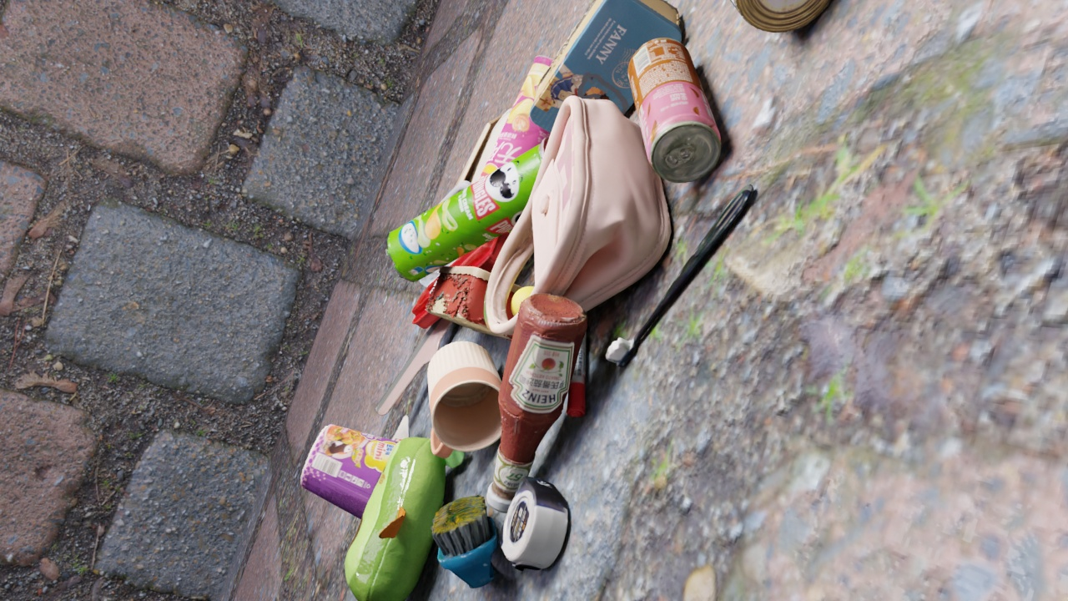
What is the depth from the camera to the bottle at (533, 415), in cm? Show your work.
Opposite edges: (558, 295), (505, 513)
Physical span parallel to the image plane: about 19.4 cm
Span in the image = sqrt((558 - 505)^2 + (513 - 295)^2) = 224 px
Focal length: about 770 px
Distance from the camera = focal length * physical span / span in the image = 770 * 19.4 / 224 = 66.7 cm
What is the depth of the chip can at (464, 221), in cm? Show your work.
Opposite edges: (386, 252), (540, 164)
Physical span parallel to the image plane: about 20.4 cm
Span in the image = sqrt((540 - 386)^2 + (252 - 164)^2) = 177 px
Distance from the camera = focal length * physical span / span in the image = 770 * 20.4 / 177 = 88.7 cm
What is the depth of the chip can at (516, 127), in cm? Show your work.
Opposite edges: (547, 57), (474, 183)
Physical span parallel to the image plane: about 18.2 cm
Span in the image = sqrt((547 - 474)^2 + (183 - 57)^2) = 146 px
Distance from the camera = focal length * physical span / span in the image = 770 * 18.2 / 146 = 96.0 cm
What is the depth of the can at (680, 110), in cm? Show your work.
Opposite edges: (650, 40), (696, 180)
Physical span parallel to the image plane: about 12.4 cm
Span in the image = sqrt((696 - 650)^2 + (180 - 40)^2) = 147 px
Distance from the camera = focal length * physical span / span in the image = 770 * 12.4 / 147 = 65.0 cm
